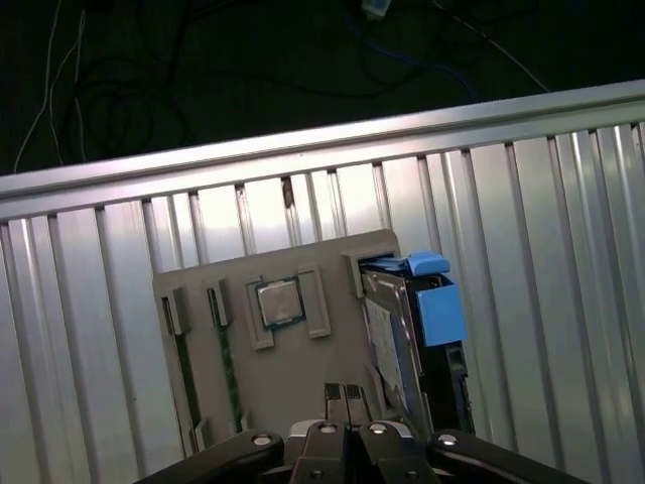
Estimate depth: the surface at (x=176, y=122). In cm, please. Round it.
117 centimetres
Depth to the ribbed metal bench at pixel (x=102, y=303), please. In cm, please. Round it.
33 centimetres
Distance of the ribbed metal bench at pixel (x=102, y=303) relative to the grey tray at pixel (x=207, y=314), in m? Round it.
0.09 metres
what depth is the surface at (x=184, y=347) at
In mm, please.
326 millimetres
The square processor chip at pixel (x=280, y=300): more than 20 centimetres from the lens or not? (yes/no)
Yes
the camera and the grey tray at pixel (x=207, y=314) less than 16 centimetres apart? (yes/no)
No
